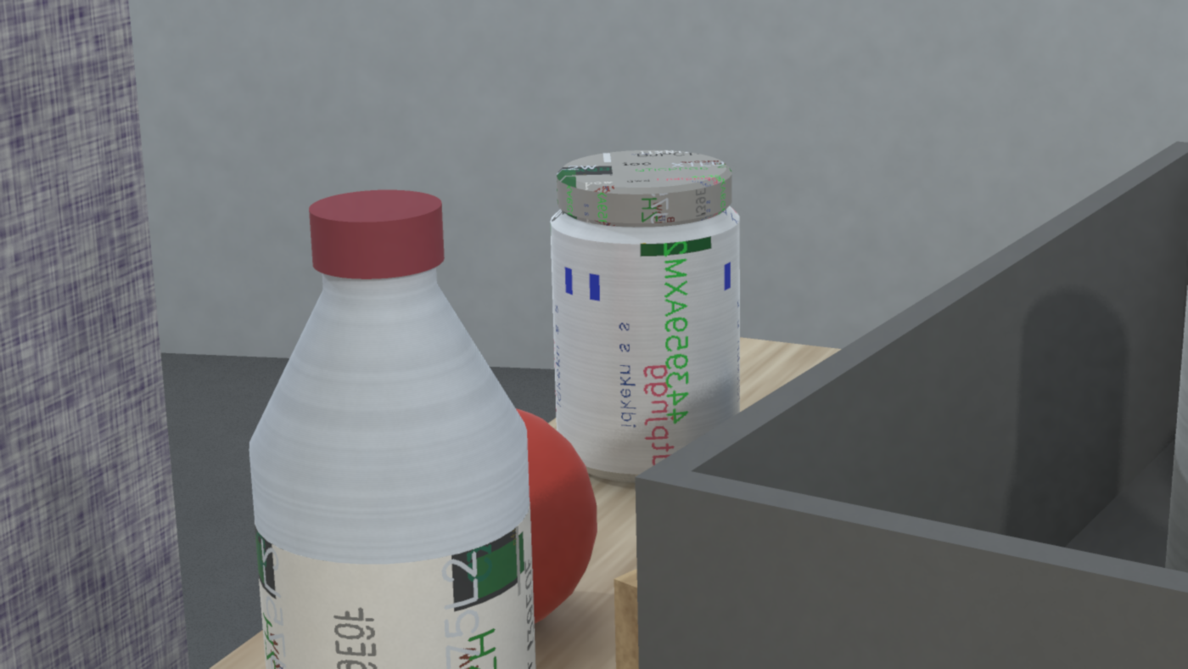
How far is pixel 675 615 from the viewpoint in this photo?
484 mm

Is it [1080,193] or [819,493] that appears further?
[1080,193]

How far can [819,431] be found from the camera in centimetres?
53.9

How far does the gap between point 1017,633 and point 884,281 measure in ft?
8.391

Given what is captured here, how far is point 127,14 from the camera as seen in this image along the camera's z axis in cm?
108.1

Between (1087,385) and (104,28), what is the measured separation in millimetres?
571

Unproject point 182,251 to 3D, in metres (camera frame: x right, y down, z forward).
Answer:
(-0.627, -0.126, 3.174)

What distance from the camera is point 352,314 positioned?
1.525ft

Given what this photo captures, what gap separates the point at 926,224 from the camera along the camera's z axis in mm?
2933

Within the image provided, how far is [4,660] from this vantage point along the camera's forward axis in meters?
1.047

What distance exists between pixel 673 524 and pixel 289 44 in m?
2.645

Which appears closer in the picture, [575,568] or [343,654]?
[343,654]

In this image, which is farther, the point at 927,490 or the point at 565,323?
the point at 565,323

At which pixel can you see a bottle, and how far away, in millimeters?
(390, 465), 458 millimeters

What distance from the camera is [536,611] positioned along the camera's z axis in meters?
0.655

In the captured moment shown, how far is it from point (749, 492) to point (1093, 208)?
0.927ft

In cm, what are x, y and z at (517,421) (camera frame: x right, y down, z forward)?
(-1.8, 2.0, 48.5)

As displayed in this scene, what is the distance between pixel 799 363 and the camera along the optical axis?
3.058 feet
